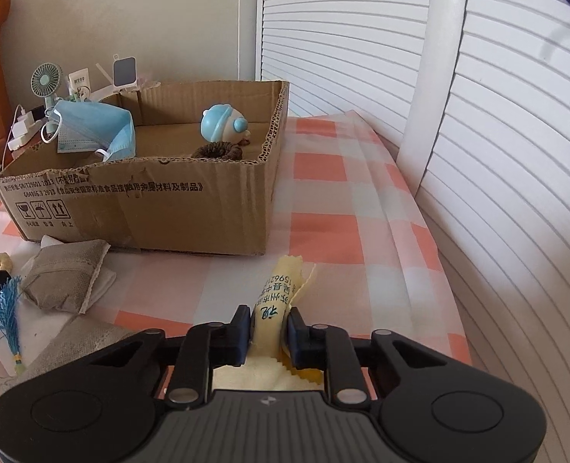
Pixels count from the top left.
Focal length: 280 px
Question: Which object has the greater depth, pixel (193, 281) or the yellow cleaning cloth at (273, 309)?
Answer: pixel (193, 281)

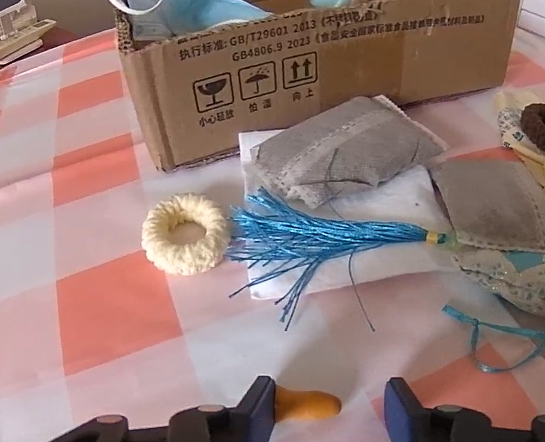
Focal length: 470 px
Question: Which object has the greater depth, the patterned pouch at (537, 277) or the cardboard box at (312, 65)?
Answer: cardboard box

